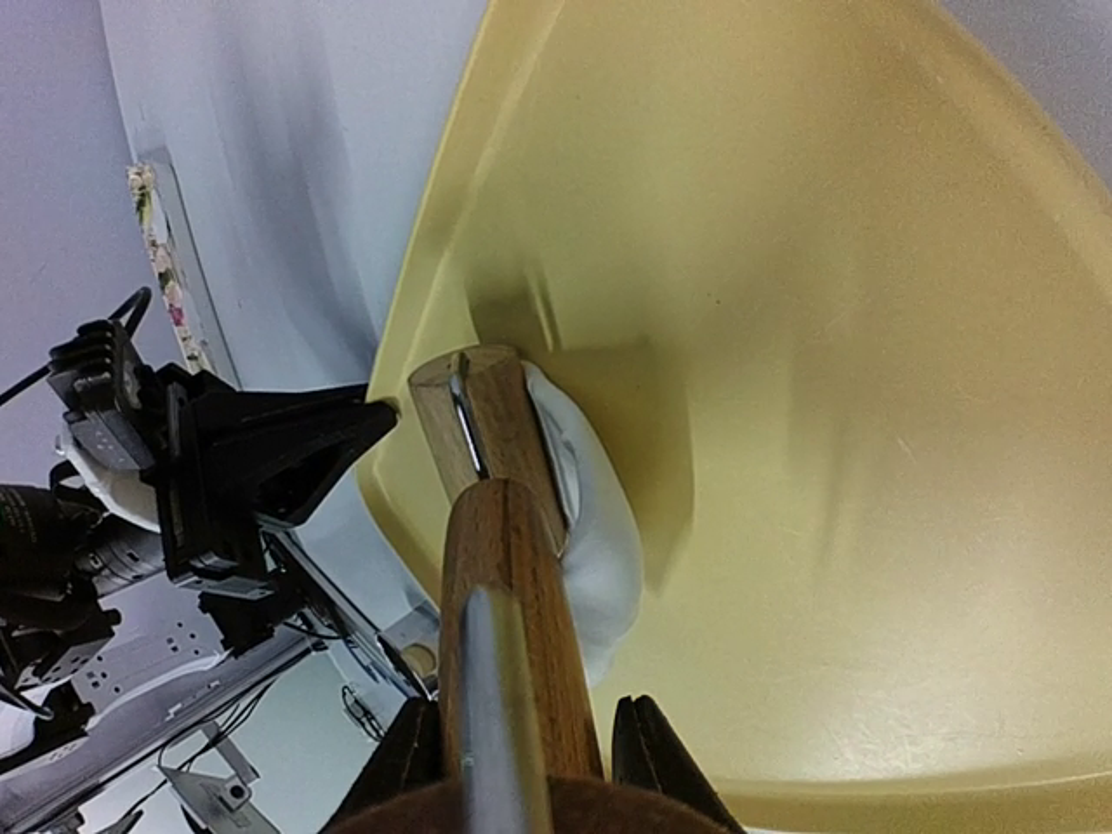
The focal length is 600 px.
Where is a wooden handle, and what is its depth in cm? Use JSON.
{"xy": [473, 403], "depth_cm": 13.7}
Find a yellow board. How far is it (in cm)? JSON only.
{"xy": [786, 233], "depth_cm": 8.6}
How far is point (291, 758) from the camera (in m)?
0.931
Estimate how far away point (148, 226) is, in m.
0.487
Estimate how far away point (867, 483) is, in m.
0.095
